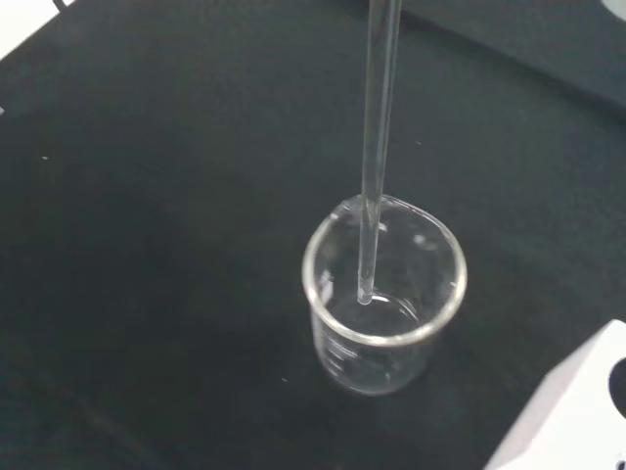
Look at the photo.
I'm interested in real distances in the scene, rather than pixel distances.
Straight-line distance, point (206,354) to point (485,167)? I'd say 21.7 cm.
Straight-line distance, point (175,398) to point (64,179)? I'd say 17.1 cm.
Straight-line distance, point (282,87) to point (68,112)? I'd say 15.2 cm.
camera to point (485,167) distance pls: Roughly 40.0 cm from the viewpoint.
